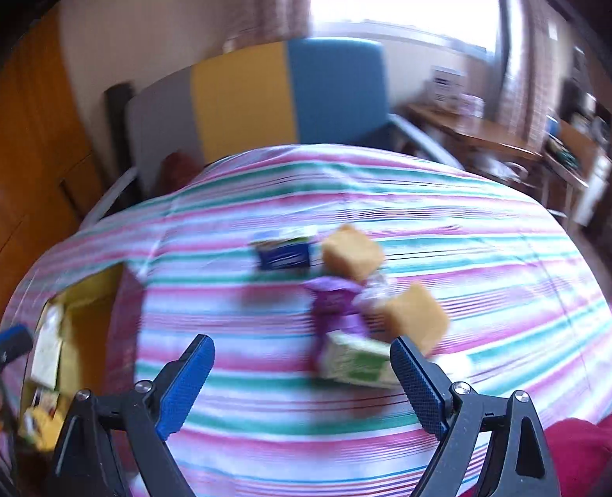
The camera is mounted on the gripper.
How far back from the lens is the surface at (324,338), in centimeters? 20.7 cm
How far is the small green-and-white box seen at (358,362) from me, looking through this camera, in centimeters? 16.6 cm
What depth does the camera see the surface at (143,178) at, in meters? 0.916 m
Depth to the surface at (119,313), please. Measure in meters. 0.213 m
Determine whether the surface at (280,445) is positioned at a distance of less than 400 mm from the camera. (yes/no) Yes
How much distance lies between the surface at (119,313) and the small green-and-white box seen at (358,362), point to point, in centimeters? 26.5 cm
